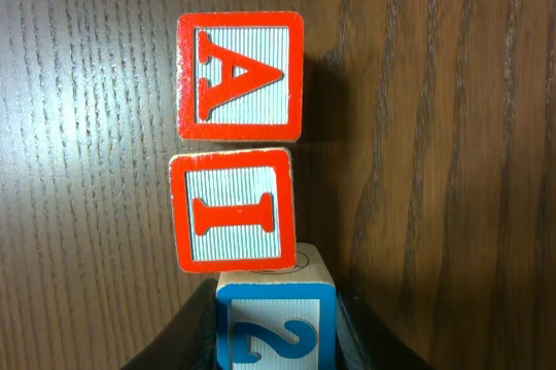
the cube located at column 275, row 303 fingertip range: 0.016 m
